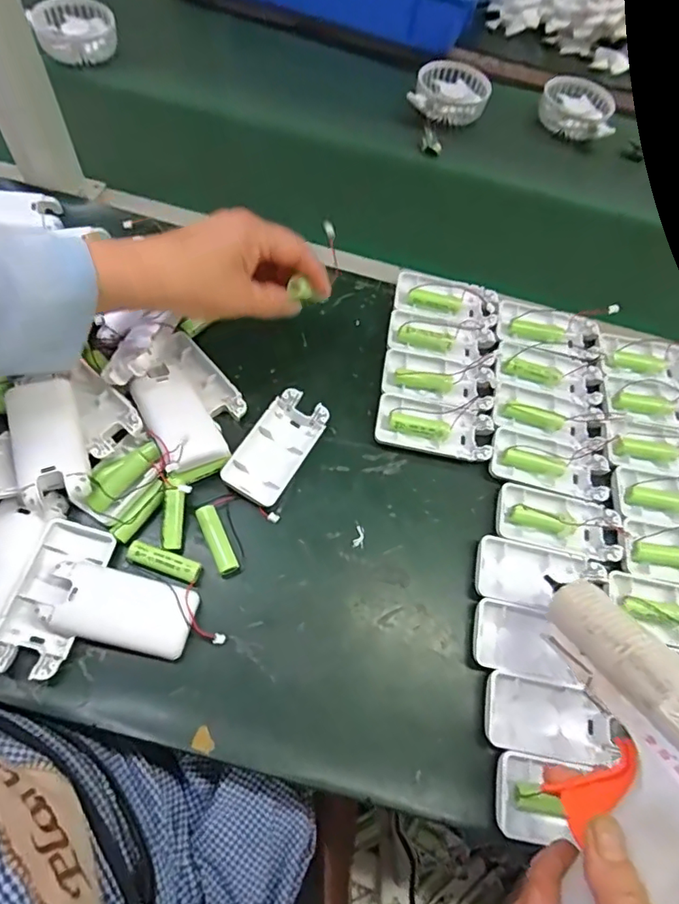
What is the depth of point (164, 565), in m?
0.35
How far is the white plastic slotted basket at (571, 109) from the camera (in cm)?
66.1
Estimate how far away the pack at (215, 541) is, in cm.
36.8
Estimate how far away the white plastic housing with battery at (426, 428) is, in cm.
42.7
